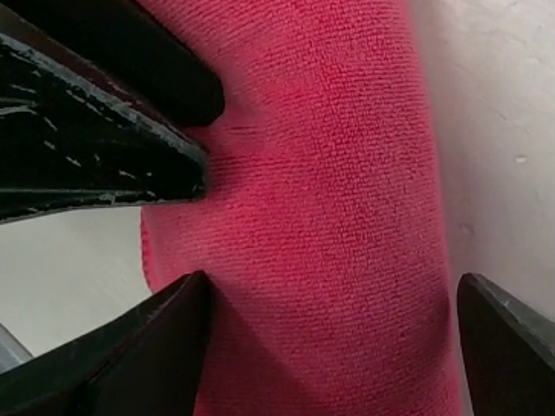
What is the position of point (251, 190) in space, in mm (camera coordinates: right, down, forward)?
(-6, -4, 138)

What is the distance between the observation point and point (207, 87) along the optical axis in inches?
5.71

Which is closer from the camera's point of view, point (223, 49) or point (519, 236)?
point (223, 49)

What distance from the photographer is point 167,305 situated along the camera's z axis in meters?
0.12

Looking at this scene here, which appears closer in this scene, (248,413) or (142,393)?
(142,393)

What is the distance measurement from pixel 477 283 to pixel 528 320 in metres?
0.03

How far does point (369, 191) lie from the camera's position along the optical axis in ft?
0.44

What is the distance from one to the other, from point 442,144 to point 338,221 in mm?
55

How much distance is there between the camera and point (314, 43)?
0.440ft

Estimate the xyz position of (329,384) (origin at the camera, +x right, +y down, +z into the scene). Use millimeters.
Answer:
(12, 40, 136)

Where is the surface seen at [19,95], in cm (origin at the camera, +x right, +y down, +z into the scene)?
(-4.6, -2.0, 11.3)

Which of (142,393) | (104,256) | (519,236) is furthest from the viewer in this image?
(104,256)

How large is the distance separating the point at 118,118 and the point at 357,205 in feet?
0.18

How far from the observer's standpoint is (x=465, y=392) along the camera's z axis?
173 mm

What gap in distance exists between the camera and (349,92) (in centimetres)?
13.5

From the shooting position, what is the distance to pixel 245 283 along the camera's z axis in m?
0.14

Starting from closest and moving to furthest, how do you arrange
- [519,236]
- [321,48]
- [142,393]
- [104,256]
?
[142,393]
[321,48]
[519,236]
[104,256]

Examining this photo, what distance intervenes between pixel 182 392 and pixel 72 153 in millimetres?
53

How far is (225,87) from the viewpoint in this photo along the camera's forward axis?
14.4cm

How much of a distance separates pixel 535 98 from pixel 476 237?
42 millimetres

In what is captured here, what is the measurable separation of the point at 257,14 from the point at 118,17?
3.1 cm

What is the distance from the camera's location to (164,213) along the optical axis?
0.492ft

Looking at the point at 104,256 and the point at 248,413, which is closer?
the point at 248,413
